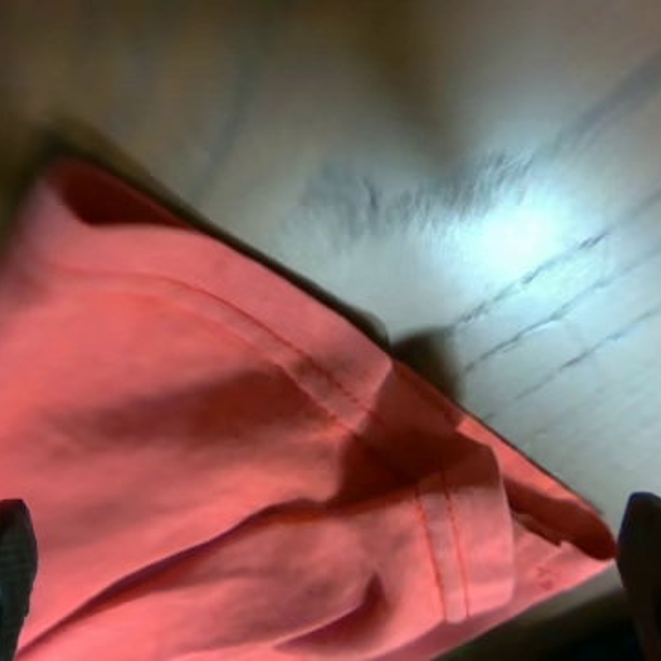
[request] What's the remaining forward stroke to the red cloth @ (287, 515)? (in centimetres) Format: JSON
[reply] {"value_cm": 5.7}
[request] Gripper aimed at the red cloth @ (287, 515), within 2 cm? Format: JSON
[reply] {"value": false}
